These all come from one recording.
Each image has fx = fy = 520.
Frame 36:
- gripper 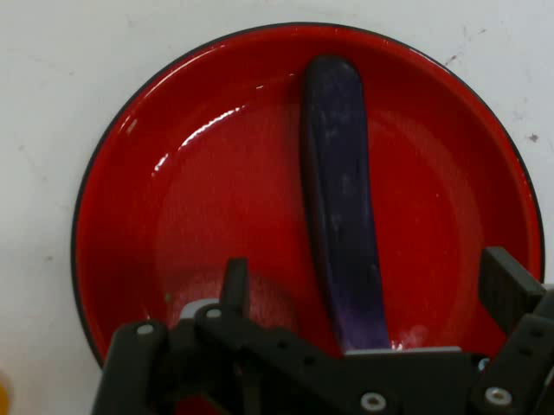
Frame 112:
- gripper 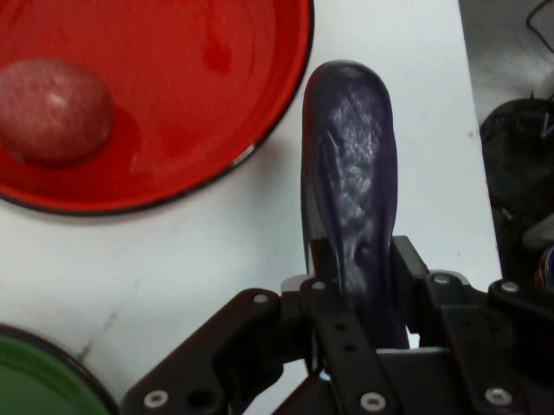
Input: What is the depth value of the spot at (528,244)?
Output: Roughly 685 mm
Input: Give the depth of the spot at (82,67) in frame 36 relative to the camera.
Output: Roughly 338 mm
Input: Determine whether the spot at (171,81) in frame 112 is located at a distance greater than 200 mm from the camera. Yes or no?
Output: Yes
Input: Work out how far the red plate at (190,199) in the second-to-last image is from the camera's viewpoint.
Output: Roughly 309 mm
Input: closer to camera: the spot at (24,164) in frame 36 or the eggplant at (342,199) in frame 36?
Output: The eggplant at (342,199) in frame 36
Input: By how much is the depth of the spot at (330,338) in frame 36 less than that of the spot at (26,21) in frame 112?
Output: 64 mm
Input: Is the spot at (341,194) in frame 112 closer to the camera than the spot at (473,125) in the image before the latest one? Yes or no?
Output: Yes
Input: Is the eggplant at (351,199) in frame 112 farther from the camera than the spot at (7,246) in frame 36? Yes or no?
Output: No
